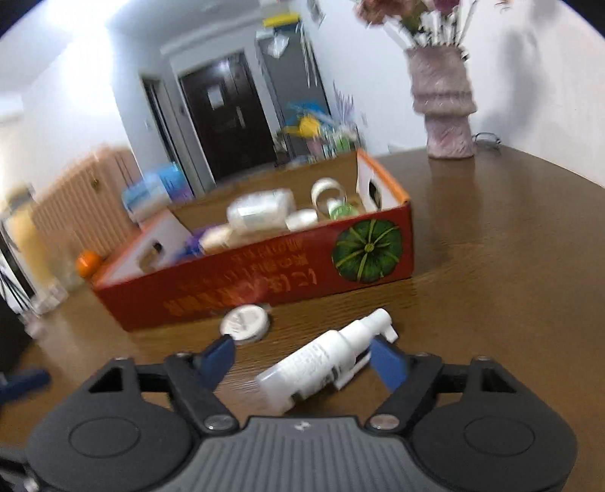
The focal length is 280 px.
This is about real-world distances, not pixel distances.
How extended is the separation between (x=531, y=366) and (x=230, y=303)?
24.7cm

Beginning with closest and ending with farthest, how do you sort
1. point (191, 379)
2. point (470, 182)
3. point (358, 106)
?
1. point (191, 379)
2. point (470, 182)
3. point (358, 106)

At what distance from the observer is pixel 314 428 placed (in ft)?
0.18

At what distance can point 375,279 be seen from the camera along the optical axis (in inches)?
9.17

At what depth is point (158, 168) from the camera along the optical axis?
271.3 cm

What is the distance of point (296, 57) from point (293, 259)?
301.0 centimetres

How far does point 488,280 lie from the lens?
20.3cm

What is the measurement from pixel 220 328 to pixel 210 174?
4.79 m

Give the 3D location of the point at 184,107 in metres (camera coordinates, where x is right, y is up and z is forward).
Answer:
(-1.958, 2.731, 3.745)

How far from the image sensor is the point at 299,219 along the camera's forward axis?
1.169ft

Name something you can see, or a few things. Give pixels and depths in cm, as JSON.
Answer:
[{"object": "red cardboard box", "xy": [265, 280], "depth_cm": 23.4}, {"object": "white round lid", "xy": [246, 324], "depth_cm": 23.0}, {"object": "white spray bottle", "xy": [325, 360], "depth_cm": 16.1}]

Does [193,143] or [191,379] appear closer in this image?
[191,379]

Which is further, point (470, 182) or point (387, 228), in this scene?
point (470, 182)

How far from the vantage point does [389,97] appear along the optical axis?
113.0 centimetres

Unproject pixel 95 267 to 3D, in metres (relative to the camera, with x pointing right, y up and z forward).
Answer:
(-0.432, 0.013, 0.467)

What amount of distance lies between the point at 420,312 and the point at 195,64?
501.3 centimetres

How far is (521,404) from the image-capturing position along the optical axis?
0.05 meters

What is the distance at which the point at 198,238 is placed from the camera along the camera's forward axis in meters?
0.40
